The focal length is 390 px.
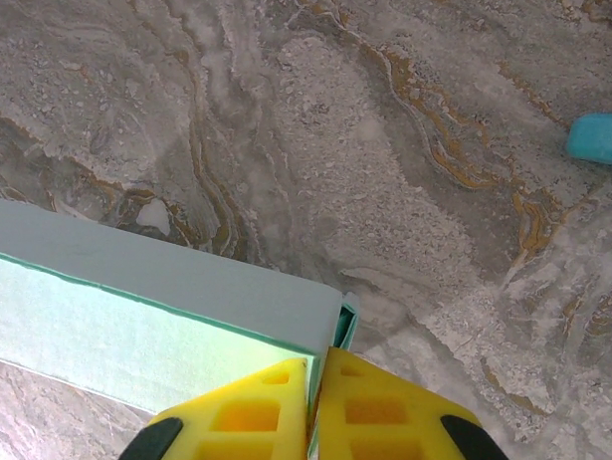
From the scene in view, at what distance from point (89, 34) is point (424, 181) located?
211 millimetres

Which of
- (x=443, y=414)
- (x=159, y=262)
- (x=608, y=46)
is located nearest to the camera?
(x=443, y=414)

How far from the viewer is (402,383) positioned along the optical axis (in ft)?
0.247

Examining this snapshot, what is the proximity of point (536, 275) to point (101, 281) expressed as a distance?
0.186m

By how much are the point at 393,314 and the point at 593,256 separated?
9.8 cm

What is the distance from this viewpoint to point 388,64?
19.8cm

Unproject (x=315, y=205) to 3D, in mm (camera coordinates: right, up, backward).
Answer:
(5, 13, -204)

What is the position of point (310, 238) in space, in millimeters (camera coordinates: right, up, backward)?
(3, -4, -204)

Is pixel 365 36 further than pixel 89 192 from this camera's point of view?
No

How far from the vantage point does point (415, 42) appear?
196 mm

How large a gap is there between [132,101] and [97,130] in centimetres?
2.8

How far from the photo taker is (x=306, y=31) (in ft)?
0.672

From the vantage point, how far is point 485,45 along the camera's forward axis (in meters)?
0.190

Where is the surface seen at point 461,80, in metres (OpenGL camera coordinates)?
(0.077, 0.075, -0.192)

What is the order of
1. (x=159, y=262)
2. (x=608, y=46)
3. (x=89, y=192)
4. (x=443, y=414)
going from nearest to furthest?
(x=443, y=414), (x=159, y=262), (x=608, y=46), (x=89, y=192)

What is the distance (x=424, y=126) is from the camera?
0.639 feet

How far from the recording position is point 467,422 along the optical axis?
0.062 meters

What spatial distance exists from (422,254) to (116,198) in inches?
6.80

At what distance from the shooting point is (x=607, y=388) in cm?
18.1

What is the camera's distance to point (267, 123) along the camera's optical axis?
0.684 feet

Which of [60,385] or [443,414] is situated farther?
[60,385]

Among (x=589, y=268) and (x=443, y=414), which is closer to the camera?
(x=443, y=414)
